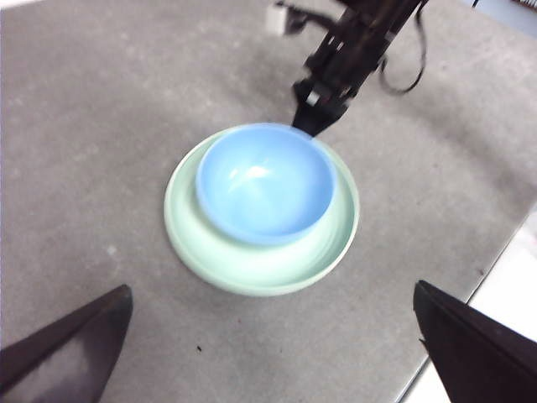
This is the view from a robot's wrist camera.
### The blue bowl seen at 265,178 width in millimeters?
140

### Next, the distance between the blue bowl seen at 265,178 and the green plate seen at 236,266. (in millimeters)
127

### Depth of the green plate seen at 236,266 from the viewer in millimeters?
382

